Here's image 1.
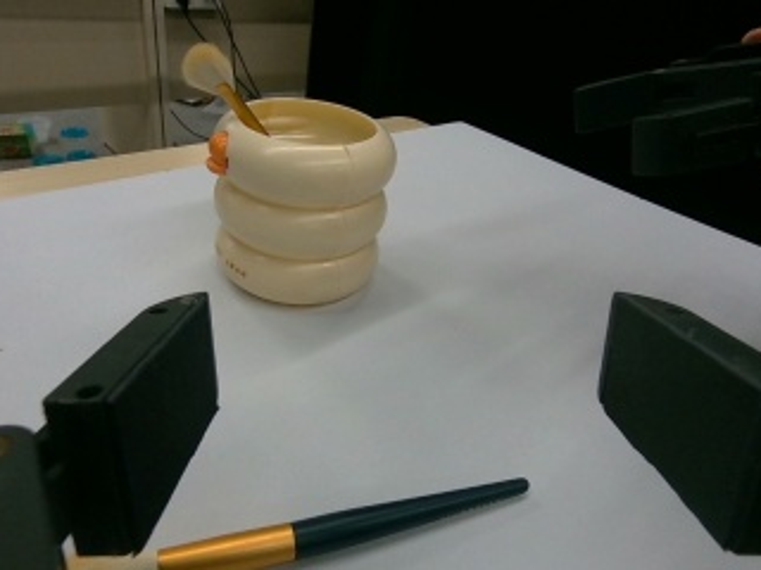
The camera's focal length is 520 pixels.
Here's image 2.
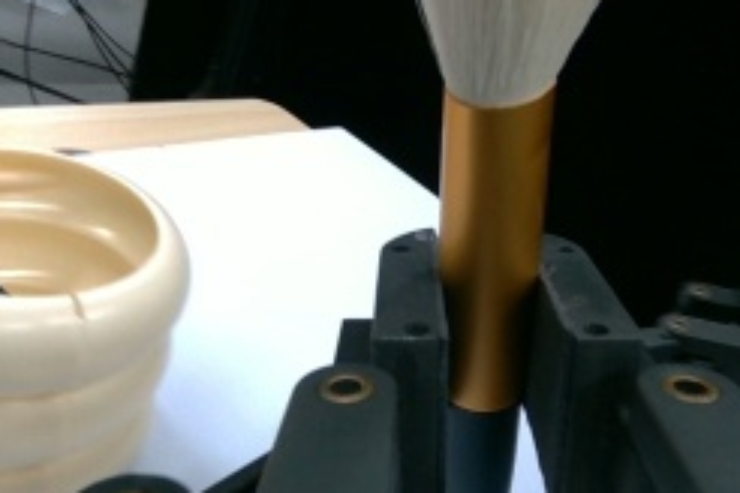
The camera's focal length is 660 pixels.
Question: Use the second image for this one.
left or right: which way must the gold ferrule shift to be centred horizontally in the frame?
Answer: Left

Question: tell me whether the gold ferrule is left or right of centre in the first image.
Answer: Left

